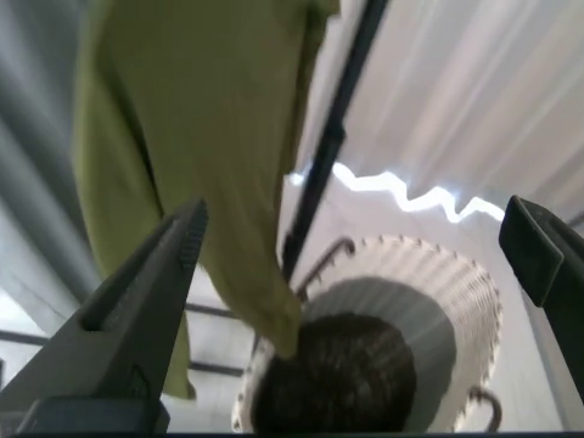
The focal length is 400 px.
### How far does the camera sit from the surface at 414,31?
103.2 centimetres.

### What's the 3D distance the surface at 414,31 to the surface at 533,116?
48.5 centimetres.

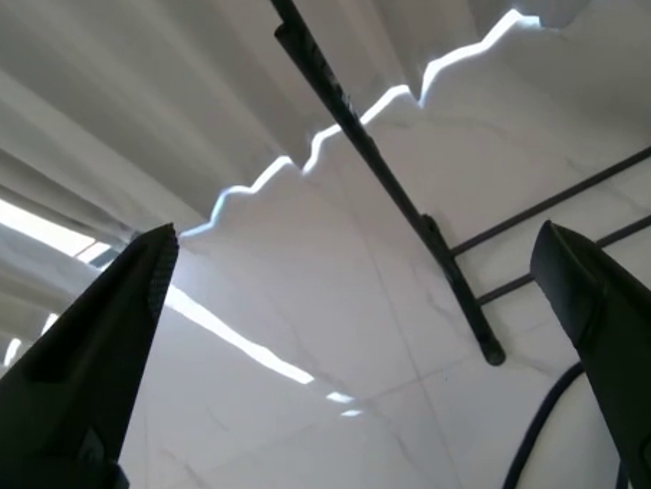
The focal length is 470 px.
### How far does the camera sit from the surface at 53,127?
121.4 centimetres.

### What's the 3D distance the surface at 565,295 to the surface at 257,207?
138.9 centimetres.

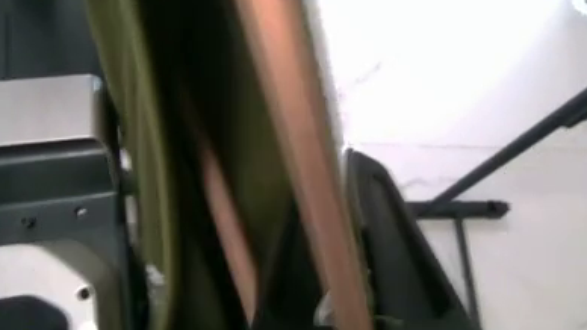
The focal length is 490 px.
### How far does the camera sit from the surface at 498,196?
118.9 centimetres.

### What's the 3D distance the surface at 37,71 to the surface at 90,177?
8.5 centimetres.

